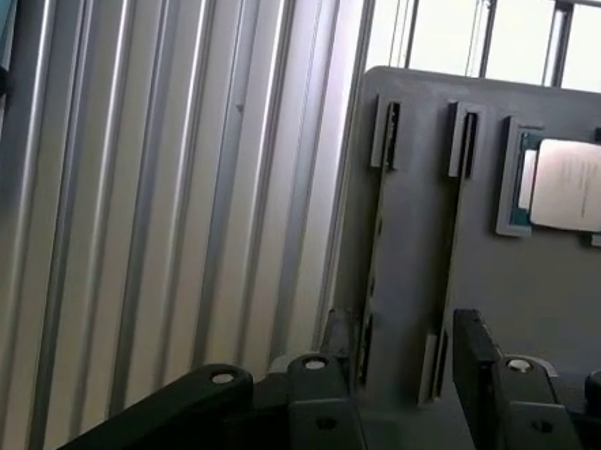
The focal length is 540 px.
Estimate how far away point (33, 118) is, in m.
0.276
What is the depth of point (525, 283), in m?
0.270
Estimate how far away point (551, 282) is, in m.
0.270
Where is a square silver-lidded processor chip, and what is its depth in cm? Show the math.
Position in the image: (574, 174)
Opposite edges: (568, 228), (578, 142)
Apparent span = sqrt((578 - 568)^2 + (228 - 142)^2) = 87 px
Real span: about 4.2 cm
Distance from the camera = focal length * real span / apparent span = 540 * 4.2 / 87 = 26.1 cm
